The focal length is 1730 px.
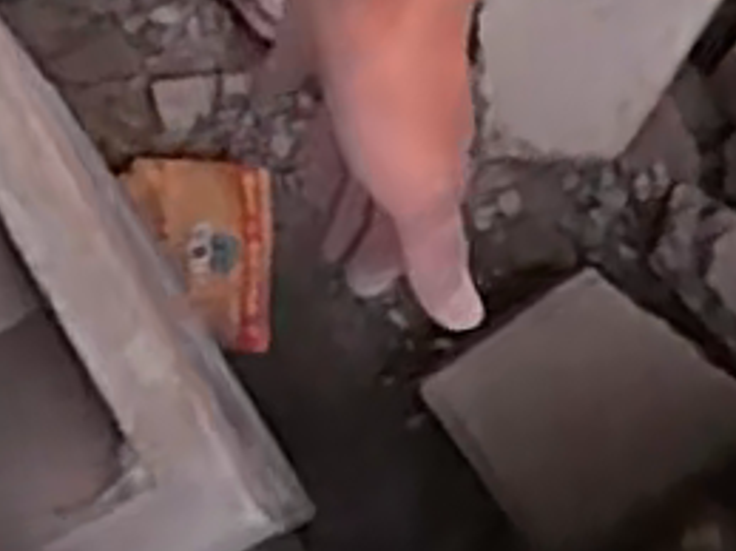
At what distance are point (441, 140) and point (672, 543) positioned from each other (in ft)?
1.024

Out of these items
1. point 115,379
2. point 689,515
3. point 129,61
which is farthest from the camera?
point 129,61

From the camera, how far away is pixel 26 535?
0.497 m

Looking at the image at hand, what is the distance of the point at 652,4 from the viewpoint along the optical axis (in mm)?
744

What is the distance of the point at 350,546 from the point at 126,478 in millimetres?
284

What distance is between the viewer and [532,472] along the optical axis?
73.2 centimetres

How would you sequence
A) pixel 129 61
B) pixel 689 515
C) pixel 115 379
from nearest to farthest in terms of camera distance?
pixel 115 379 < pixel 689 515 < pixel 129 61

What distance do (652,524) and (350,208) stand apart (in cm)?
23.0

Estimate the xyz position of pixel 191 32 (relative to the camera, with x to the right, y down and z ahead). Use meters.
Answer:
(-0.084, -0.117, 0.834)

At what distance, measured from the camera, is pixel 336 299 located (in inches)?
31.71

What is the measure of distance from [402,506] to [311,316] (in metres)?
0.097

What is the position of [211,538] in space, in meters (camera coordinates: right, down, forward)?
(-0.044, 0.074, 0.498)

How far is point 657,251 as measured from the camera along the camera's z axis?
0.780m

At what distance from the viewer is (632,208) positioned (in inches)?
31.30

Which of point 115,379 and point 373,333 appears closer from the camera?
point 115,379

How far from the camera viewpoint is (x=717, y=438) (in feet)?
2.436

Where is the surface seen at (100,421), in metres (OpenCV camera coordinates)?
(-0.077, 0.042, 0.513)

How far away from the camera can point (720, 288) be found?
0.751 metres

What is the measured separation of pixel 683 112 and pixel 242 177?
0.213 meters

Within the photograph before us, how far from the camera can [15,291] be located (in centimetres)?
55.5

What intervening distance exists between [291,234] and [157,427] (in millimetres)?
317
